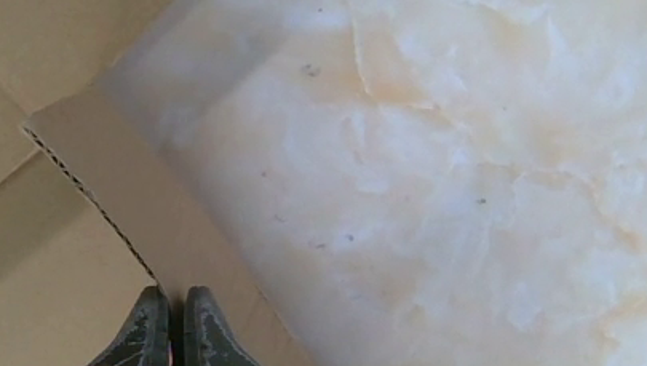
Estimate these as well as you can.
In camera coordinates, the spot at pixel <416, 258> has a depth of 282mm.
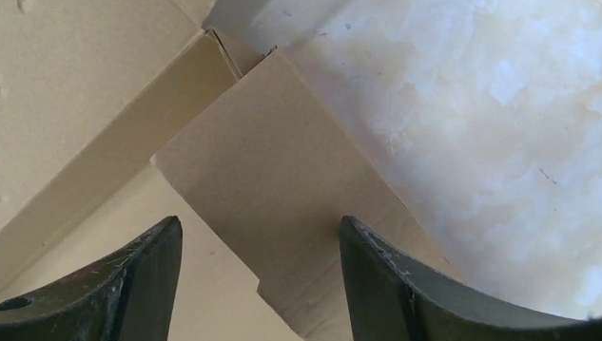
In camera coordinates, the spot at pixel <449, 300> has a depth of 78mm.
